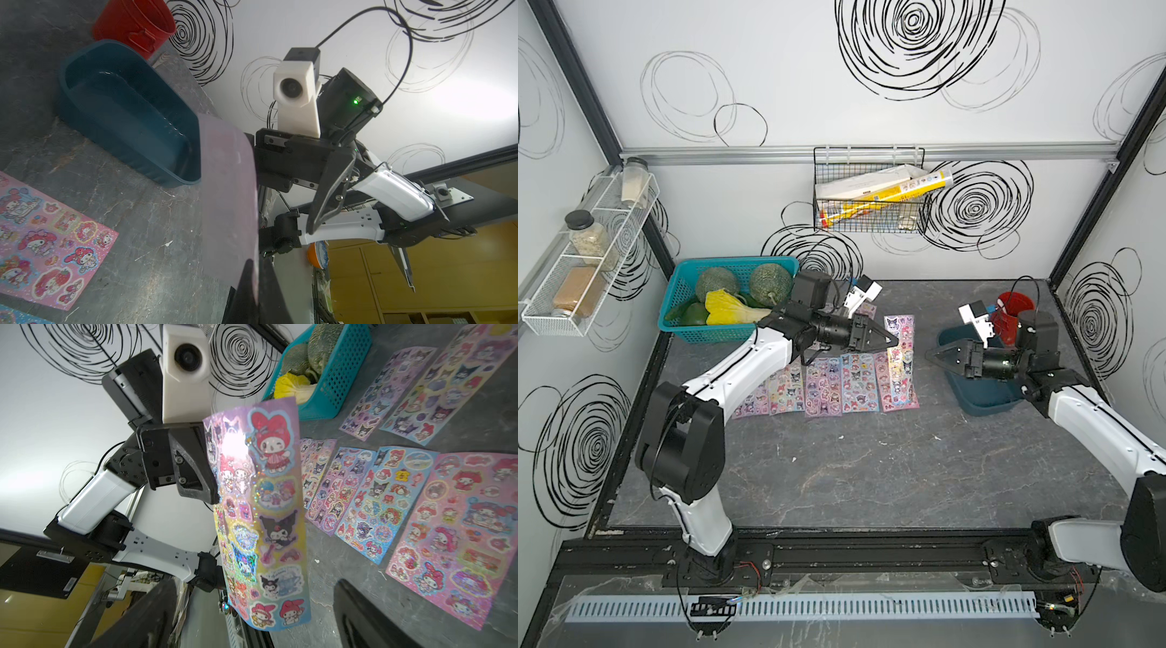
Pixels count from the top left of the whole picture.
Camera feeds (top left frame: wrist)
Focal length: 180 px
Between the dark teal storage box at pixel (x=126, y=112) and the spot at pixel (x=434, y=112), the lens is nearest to the dark teal storage box at pixel (x=126, y=112).
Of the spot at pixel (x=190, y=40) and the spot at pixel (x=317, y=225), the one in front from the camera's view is the spot at pixel (x=317, y=225).
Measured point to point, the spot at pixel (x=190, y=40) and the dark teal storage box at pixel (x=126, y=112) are 36 cm apart.
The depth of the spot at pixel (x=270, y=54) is 55 cm.
